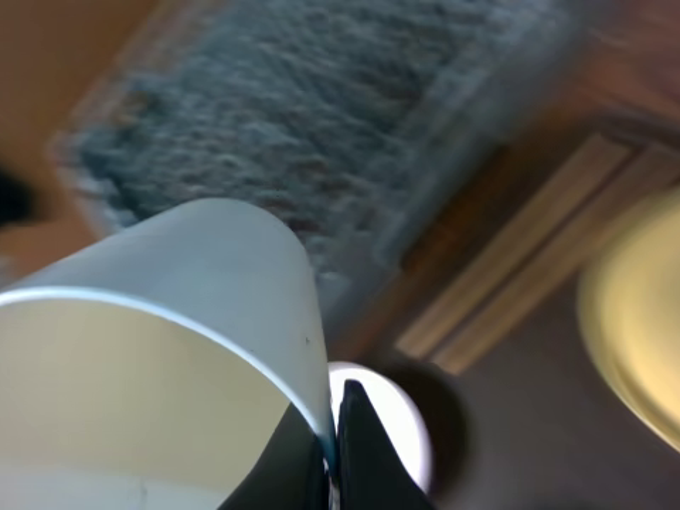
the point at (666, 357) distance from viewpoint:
30.2 cm
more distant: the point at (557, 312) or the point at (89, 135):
The point at (89, 135)
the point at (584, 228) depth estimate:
36.0 cm
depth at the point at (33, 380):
10.8 cm
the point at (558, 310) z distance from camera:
34.6 cm
